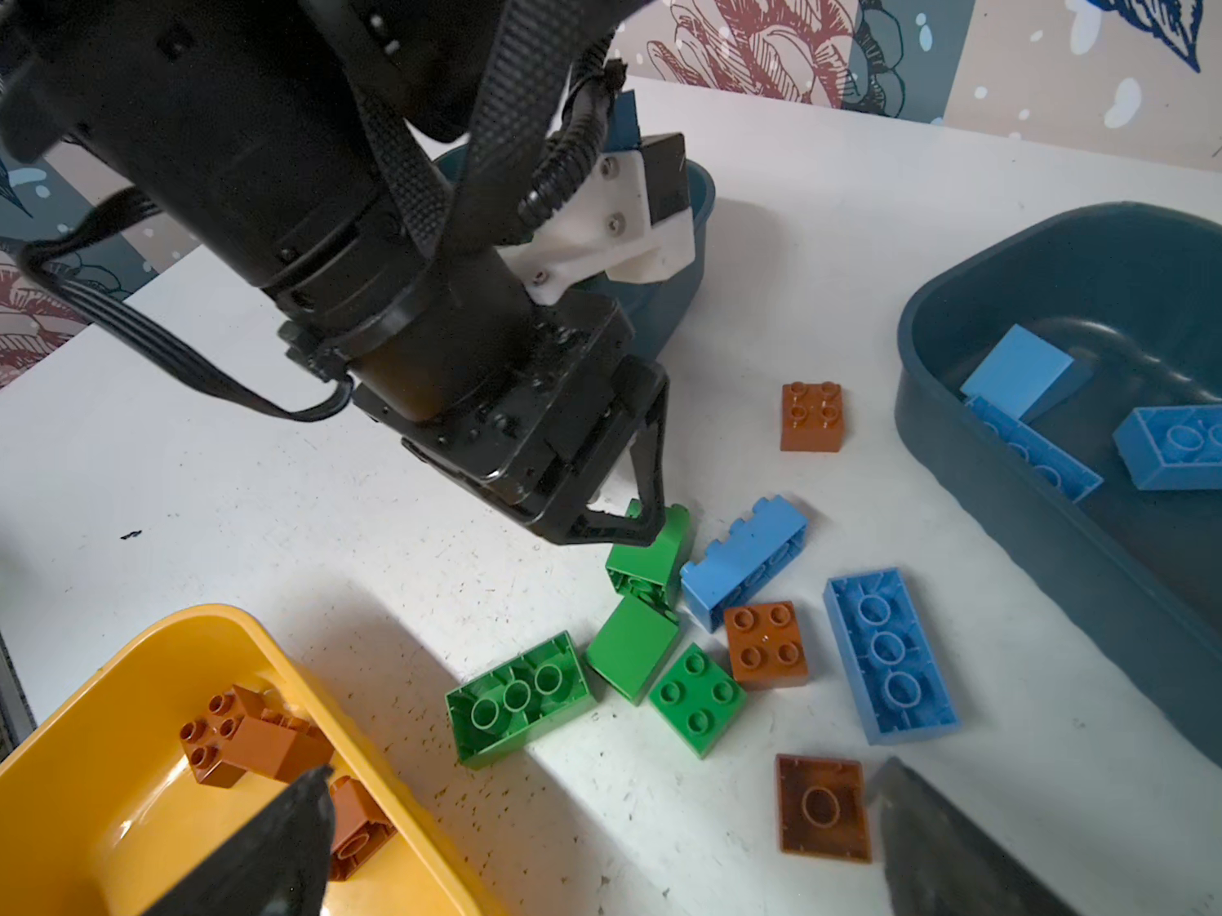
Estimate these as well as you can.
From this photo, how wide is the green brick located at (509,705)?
1.5 inches

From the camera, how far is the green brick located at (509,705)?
9.9 inches

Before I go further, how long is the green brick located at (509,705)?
2.5 inches

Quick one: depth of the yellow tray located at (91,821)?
10.4 inches

